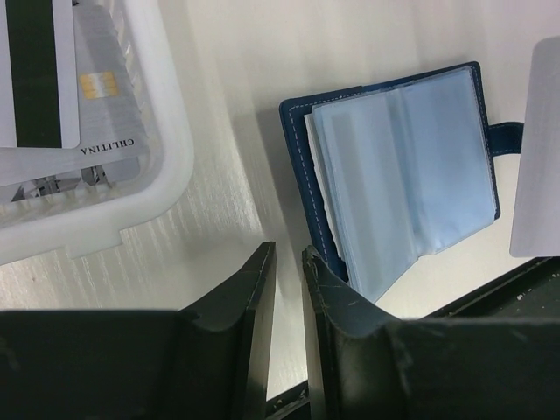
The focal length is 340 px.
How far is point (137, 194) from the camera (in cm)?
10.1
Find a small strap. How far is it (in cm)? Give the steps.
Location: (506, 135)
Opposite edges: (504, 122), (509, 153)
Size in the image = √((509 − 504)² + (153 − 122)²) = 31 px
Real size ≈ 2.1 cm
Distance = focal length × real size / size in the image = 340 × 2.1 / 31 = 23.0 cm
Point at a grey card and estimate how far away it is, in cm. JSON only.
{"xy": [535, 235], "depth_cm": 13.5}
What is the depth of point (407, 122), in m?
0.18
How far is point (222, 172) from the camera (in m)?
0.15
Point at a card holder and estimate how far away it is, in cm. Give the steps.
Location: (415, 213)
Opposite edges: (391, 81), (434, 252)
Size in the image = √((434 − 391)² + (252 − 81)²) = 176 px
Real size ≈ 9.9 cm
Distance = focal length × real size / size in the image = 340 × 9.9 / 176 = 19.1 cm
